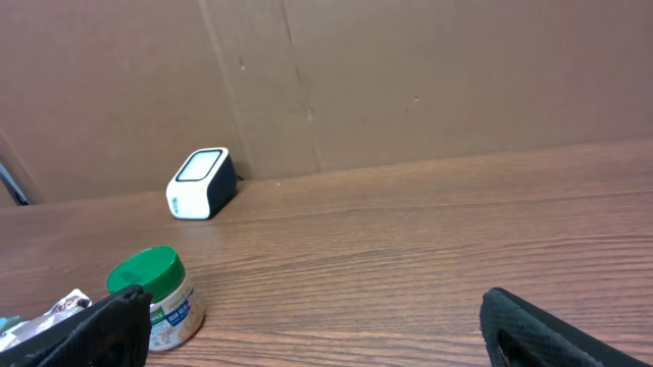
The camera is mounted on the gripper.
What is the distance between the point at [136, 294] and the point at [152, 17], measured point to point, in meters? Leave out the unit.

0.652

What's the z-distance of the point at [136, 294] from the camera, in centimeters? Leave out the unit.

8.8

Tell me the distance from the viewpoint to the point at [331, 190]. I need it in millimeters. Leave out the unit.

580

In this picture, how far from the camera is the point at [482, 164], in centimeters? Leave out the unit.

54.9

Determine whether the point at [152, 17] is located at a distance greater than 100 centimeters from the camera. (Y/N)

N

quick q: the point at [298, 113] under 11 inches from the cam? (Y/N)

N

